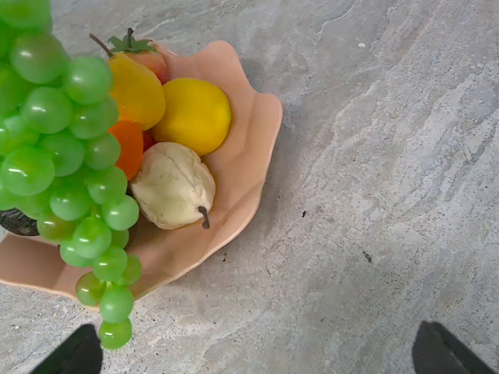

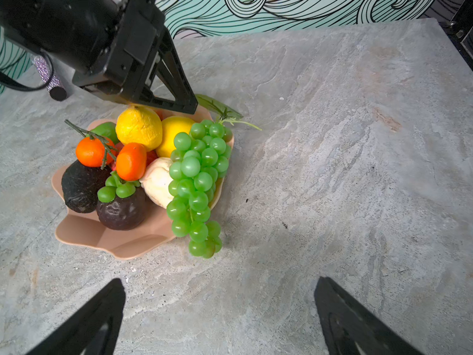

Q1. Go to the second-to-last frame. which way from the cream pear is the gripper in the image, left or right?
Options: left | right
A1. right

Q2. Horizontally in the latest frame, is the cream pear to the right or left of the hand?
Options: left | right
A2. left

